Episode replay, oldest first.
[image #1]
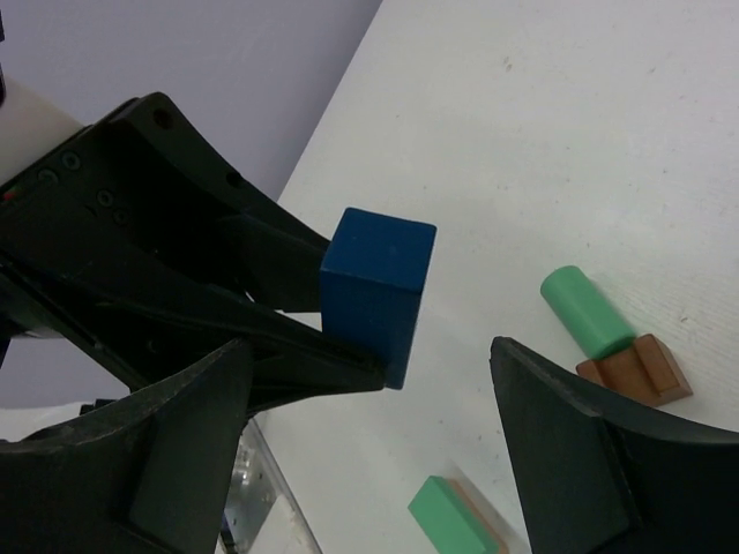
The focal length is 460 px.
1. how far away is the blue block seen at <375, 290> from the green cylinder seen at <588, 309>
Roughly 18.2 centimetres in a straight line.
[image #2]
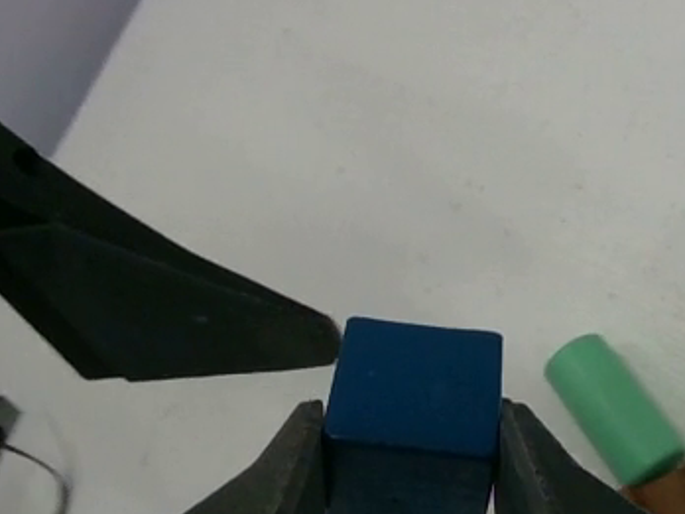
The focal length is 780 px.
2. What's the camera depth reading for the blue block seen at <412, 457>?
I'd estimate 13.9 centimetres.
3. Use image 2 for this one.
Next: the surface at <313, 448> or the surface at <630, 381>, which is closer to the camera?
The surface at <313, 448> is the nearer one.
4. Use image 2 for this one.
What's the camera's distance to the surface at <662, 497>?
The surface at <662, 497> sits about 26.9 centimetres away.
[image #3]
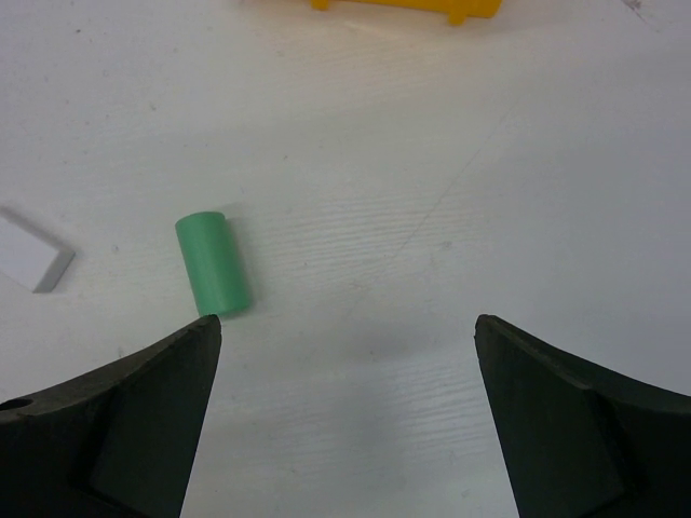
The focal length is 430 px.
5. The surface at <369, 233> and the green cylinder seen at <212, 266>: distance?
Estimated: 9.4 centimetres.
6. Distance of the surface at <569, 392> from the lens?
Maybe 8.6 centimetres.
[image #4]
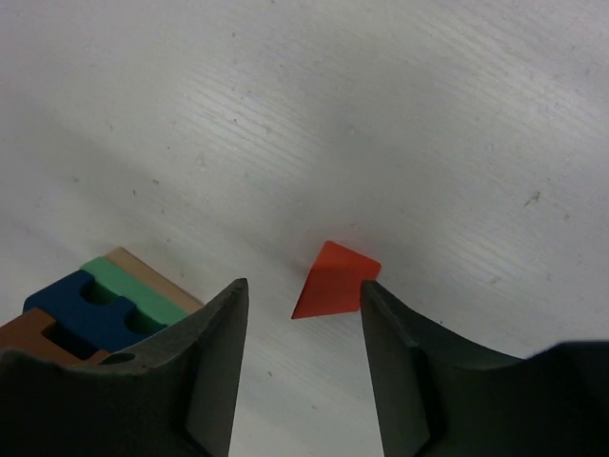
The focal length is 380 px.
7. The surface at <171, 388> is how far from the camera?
Roughly 6.2 centimetres.
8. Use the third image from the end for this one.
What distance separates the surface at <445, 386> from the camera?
14.5 centimetres or so.
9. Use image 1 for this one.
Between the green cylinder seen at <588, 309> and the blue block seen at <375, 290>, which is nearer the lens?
It looks like the blue block is nearer.
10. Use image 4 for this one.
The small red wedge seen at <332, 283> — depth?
The camera is 16.2 centimetres from the small red wedge seen at <332, 283>.
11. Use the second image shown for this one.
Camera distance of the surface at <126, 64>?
I'd estimate 66.4 centimetres.
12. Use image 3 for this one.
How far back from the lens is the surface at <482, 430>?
Its depth is about 24.9 centimetres.
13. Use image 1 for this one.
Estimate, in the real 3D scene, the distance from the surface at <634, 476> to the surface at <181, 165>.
Straight line: 16.8 centimetres.
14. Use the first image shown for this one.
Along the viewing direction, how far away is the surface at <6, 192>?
13.6 centimetres.
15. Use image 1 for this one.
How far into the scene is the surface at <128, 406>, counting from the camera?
Around 8.9 centimetres.
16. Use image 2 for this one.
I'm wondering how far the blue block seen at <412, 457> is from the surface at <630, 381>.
19.0 centimetres or so.
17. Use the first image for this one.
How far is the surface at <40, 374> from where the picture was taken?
Estimated at 64.6 centimetres.
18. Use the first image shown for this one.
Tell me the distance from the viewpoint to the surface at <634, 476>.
6.8 centimetres.
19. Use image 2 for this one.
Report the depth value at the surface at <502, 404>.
I'd say 13.3 centimetres.
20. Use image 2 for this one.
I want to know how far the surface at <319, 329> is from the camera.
19.6 centimetres from the camera.
